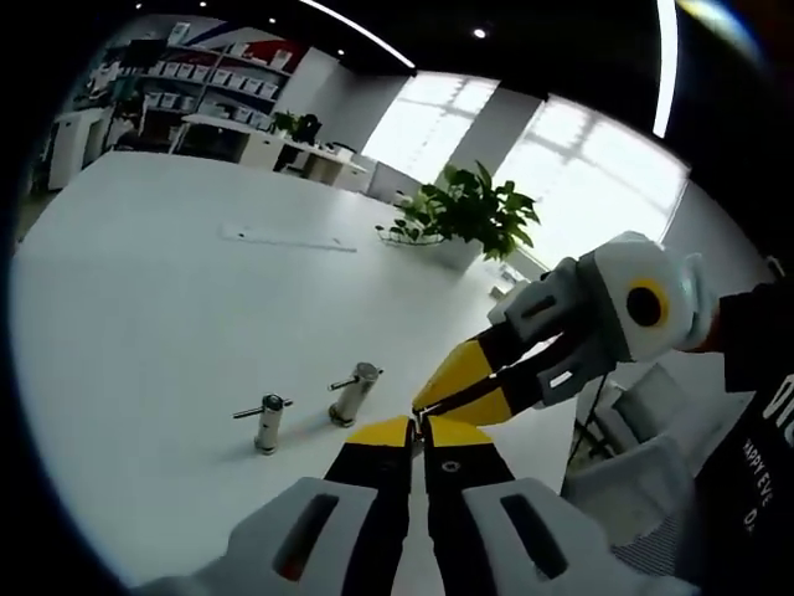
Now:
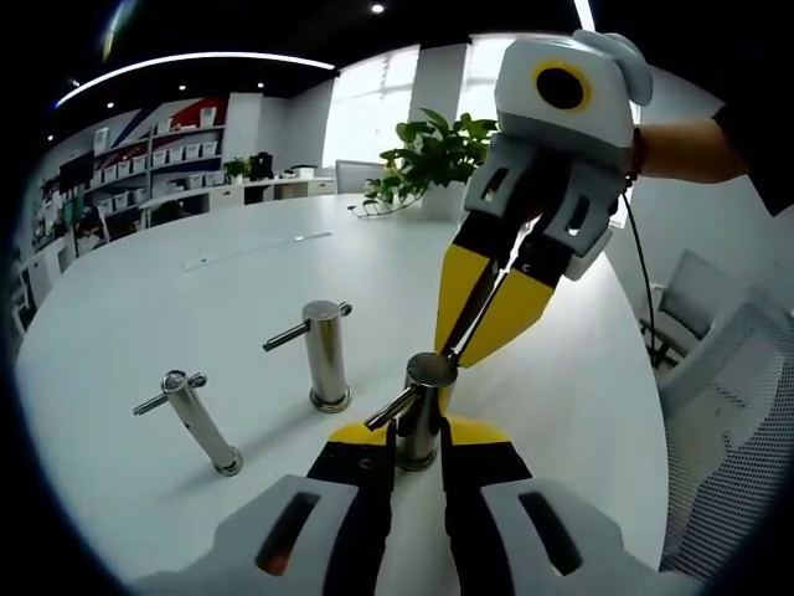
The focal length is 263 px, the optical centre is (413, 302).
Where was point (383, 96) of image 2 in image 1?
[445, 114]
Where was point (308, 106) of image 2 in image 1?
[373, 91]
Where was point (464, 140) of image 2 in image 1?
[499, 203]
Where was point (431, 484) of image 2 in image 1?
hidden
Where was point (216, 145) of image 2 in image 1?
[275, 90]
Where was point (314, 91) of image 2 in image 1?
[385, 80]
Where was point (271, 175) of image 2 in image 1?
[311, 142]
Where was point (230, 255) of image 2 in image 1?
[266, 239]
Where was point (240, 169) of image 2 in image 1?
[287, 124]
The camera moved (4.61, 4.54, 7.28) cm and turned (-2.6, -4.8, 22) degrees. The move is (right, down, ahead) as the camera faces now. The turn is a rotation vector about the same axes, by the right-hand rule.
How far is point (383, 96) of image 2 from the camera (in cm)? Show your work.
In image 1: (445, 114)
Lens distortion: too large to triangulate
Estimated depth: about 271.8 cm
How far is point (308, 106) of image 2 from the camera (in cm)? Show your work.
In image 1: (373, 91)
Lens distortion: too large to triangulate
Estimated depth: about 363.7 cm
